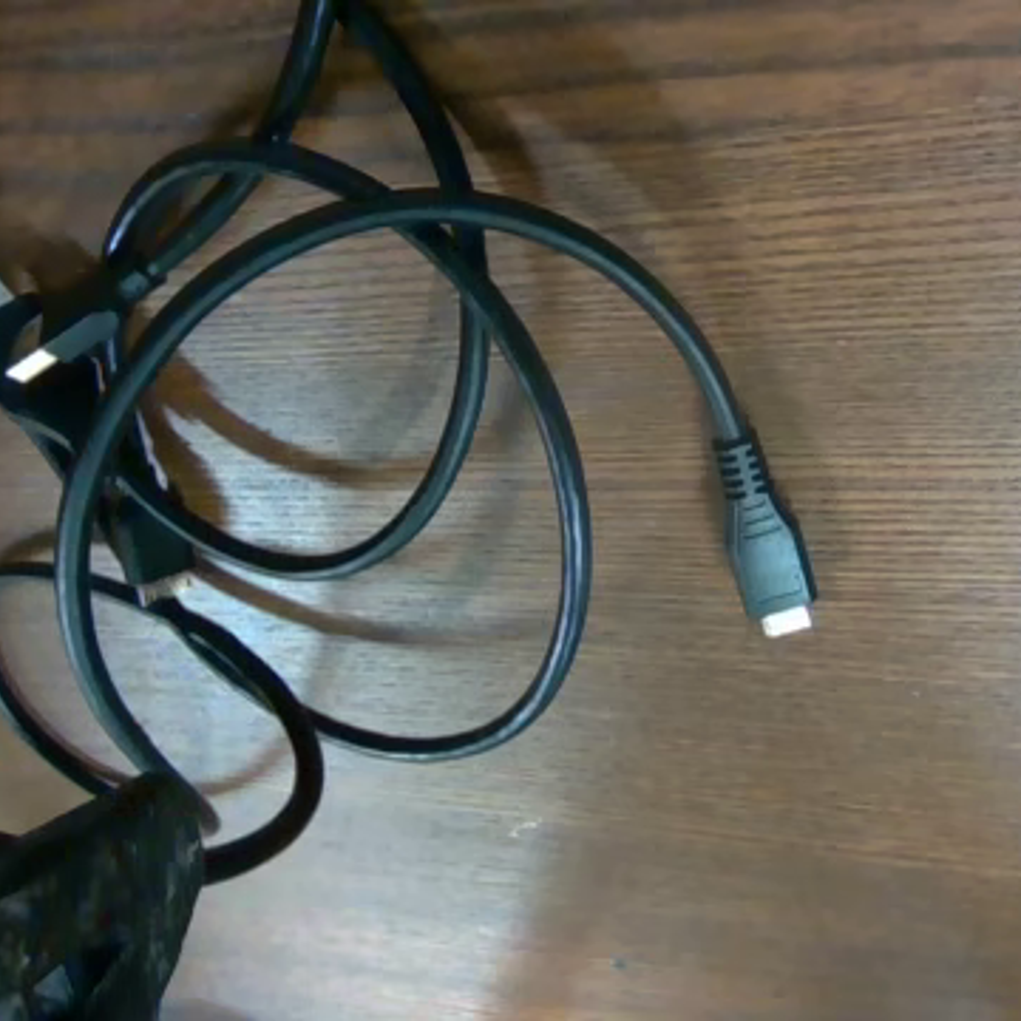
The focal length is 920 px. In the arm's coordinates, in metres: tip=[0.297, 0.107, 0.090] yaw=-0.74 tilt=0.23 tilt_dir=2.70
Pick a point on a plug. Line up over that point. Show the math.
Plug: pixel (761, 557)
Where the gripper would land: (760, 460)
Error right in the picture ≈ 0.002 m
Error up in the picture ≈ -0.018 m
Picture right, in the arm's axes = (cos(yaw), sin(yaw)) = (cos(-0.74), sin(-0.74)) = (0.738, -0.674)
Picture up, in the arm's axes = (-sin(yaw), cos(yaw)) = (0.674, 0.738)
Move = error right × picture right + error up × picture up = 0.002 × (0.738, -0.674) + (-0.018) × (0.674, 0.738) = (-0.011, -0.015) m
New position = tip + move = (0.297, 0.107) + (-0.011, -0.015) = (0.286, 0.092) m
Distance to move = √((-0.011)² + (-0.015)²) = 0.019 m
Lined up before the move (within 0.02 m)? 0.019 < 0.02, so yes
